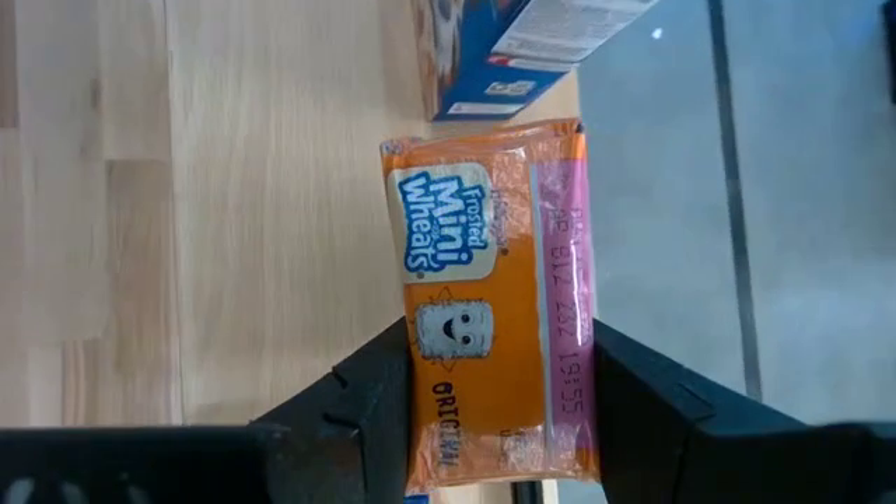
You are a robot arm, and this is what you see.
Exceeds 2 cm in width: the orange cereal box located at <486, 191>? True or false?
true
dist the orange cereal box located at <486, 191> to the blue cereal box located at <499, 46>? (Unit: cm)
8.4
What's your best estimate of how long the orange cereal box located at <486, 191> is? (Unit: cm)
6.5
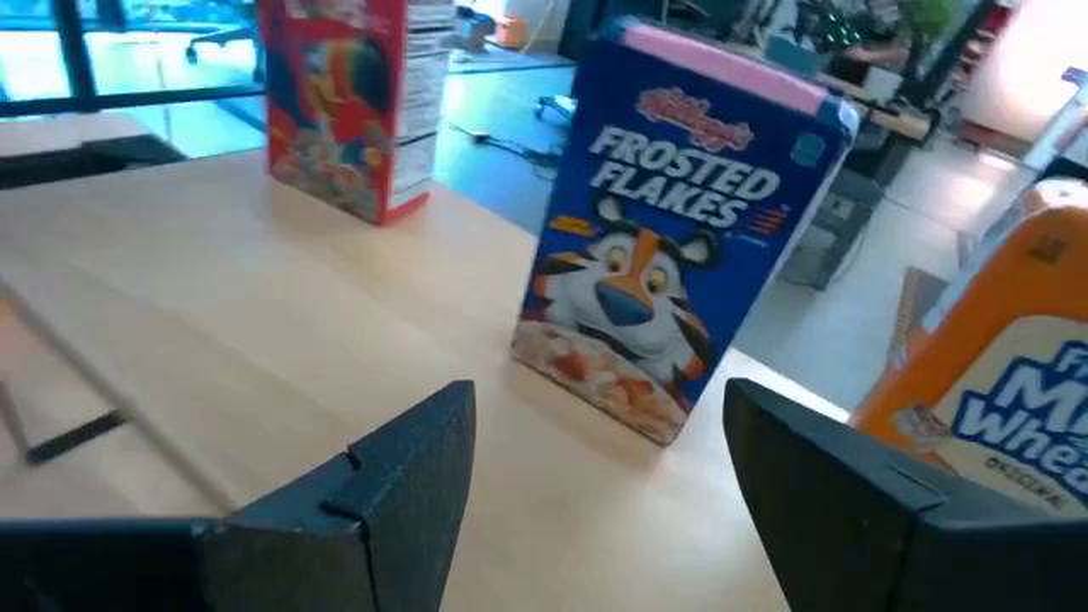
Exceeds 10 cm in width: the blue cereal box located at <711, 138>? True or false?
false
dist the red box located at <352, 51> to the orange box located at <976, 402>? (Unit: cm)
25.1
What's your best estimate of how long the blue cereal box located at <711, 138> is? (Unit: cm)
12.4
